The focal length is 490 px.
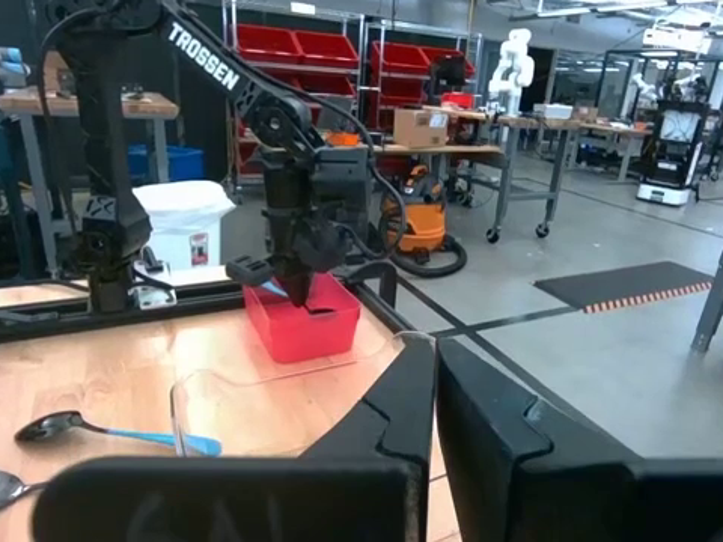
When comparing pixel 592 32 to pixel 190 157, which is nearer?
pixel 190 157

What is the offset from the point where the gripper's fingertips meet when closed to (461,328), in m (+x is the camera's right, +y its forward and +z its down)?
(0.498, 2.336, 0.276)

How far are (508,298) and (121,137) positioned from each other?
250.9cm

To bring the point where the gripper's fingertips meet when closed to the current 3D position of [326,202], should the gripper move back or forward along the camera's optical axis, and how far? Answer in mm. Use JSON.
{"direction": "forward", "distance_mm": 468}

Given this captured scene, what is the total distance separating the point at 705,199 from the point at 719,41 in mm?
1714

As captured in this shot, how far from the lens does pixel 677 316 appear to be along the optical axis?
106.50 inches

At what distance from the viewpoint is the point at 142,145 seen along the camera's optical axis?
3.30 meters

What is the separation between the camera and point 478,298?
2.80 m

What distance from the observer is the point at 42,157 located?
7.614 ft

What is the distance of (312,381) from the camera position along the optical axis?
23.22 inches

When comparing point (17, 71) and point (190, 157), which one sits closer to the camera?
point (17, 71)

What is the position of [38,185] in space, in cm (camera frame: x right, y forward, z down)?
(-150.4, 230.4, -39.7)

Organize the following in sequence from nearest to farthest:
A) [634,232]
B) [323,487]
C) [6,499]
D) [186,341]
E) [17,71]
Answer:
[323,487]
[6,499]
[186,341]
[17,71]
[634,232]

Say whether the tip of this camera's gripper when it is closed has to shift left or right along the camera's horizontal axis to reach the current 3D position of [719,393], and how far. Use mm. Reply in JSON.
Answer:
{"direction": "right", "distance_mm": 1554}

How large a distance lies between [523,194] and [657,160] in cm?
261.5

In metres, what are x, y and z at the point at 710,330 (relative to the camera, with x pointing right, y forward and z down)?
(1.751, 2.327, 0.298)

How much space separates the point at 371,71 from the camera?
447.1 cm

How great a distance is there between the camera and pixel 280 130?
54.6 centimetres

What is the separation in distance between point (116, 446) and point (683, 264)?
4.06m

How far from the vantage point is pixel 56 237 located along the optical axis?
8.094ft

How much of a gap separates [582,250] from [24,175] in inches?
141.87

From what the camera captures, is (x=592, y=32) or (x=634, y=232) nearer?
(x=634, y=232)

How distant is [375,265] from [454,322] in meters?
1.76

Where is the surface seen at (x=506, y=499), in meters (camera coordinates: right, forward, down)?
(0.019, 0.061, 0.029)

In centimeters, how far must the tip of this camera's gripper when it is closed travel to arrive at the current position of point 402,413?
4.1

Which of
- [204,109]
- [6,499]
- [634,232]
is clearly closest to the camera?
[6,499]

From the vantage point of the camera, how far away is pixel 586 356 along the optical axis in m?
2.26
